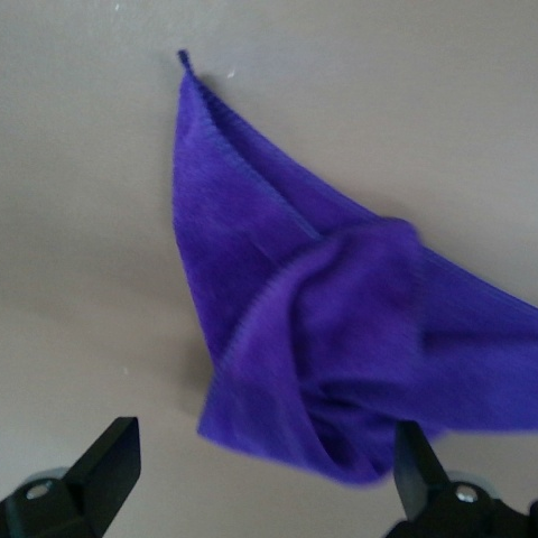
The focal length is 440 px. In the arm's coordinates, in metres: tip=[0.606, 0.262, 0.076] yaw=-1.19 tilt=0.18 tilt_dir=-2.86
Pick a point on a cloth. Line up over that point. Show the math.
Cloth: pixel (345, 331)
Where the gripper would land: (277, 374)
Offset right in the image ~ 0.034 m
Offset up in the image ~ 0.011 m
Image right, in the arm's axes = (cos(yaw), sin(yaw)) = (cos(-1.19), sin(-1.19)) = (0.372, -0.928)
Image up, in the arm's axes = (-sin(yaw), cos(yaw)) = (0.928, 0.372)
Move = offset right * image right + offset up * image up = 0.034 * (0.372, -0.928) + 0.011 * (0.928, 0.372) = (0.023, -0.027) m
Target = tip + move = (0.606, 0.262) + (0.023, -0.027) = (0.629, 0.235) m
Length of the move = sqrt(0.023**2 + (-0.027)**2) = 0.035 m
Lined up before the move (within 0.02 m)? 0.035 >= 0.02, so no
